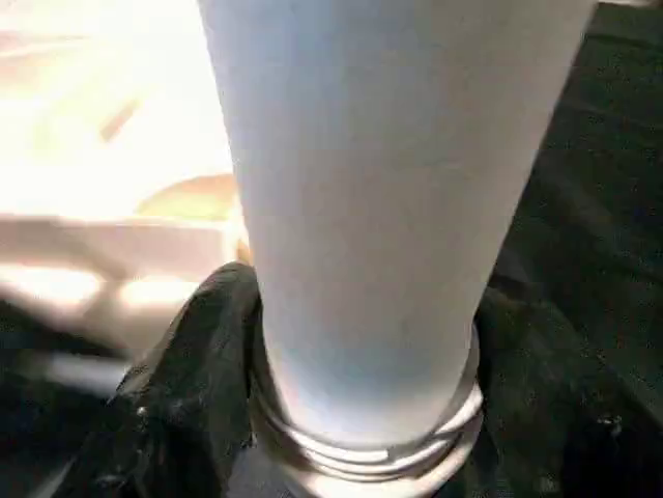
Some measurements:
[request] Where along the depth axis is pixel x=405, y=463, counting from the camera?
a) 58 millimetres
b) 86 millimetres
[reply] b)
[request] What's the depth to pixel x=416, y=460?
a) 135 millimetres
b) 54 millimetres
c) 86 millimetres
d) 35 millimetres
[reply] c)
